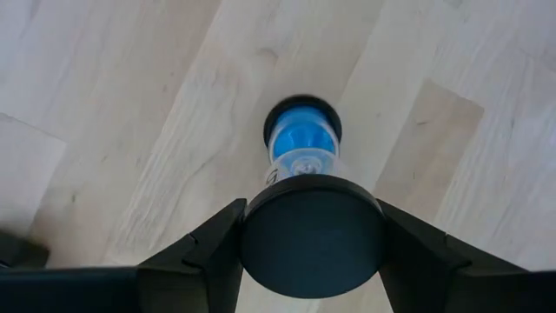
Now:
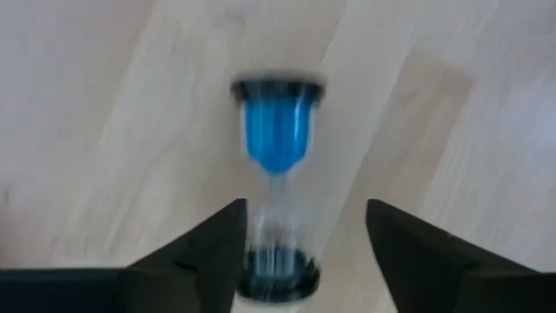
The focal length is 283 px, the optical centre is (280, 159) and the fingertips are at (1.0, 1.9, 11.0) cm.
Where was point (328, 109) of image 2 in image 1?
[347, 135]
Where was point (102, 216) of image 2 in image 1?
[149, 220]
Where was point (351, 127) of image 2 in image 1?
[367, 151]
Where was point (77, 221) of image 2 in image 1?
[128, 224]
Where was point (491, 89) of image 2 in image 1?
[500, 119]
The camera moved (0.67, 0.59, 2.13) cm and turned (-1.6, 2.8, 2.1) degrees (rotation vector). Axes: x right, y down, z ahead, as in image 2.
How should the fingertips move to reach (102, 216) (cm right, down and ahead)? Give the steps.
In image 1: (149, 220)
Lens distortion: small
Without the rotation = (149, 220) rotated by (1.6, -2.8, -2.1) degrees = (135, 218)
Disparity in x = 135 - 102 = 33 px
Pixels from centre = 135 - 280 = -145 px
Depth = (focal length * move right - pixels from centre * move ahead) / disparity = (283 * 0.67 - (-145) * 2.13) / 33 = (189.61 - (-308.85)) / 33 = 498.46 / 33 = 15.1 cm
Right of the camera = (x - centre x) * depth / focal length = (102 - 280) * 15.1 / 283 = -9.5 cm
Down from the camera = (y - centre y) * depth / focal length = (216 - 159) * 15.1 / 283 = 3.0 cm
Offset = (right, down, depth) - fingertips = (-9.5, 3.0, 15.1) - (1.0, 1.9, 11.0) = (-10.5, 1.1, 4.1) cm
Between the fingers? no
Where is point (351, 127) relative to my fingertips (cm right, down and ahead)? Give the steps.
In image 1: (367, 151)
Lens distortion: small
Without the rotation = (367, 151) rotated by (1.6, -2.8, -2.1) degrees = (352, 140)
Disparity in y = 140 - 127 = 13 px
Pixels from centre = 140 - 159 = -19 px
Depth = (focal length * move down - pixels from centre * move ahead) / disparity = (283 * 0.59 - (-19) * 2.13) / 13 = (166.97 - (-40.47)) / 13 = 207.44 / 13 = 16.0 cm
Right of the camera = (x - centre x) * depth / focal length = (351 - 280) * 16.0 / 283 = 4.0 cm
Down from the camera = (y - centre y) * depth / focal length = (127 - 159) * 16.0 / 283 = -1.8 cm
Offset = (right, down, depth) - fingertips = (4.0, -1.8, 16.0) - (1.0, 1.9, 11.0) = (3.0, -3.7, 5.0) cm
Between the fingers? no
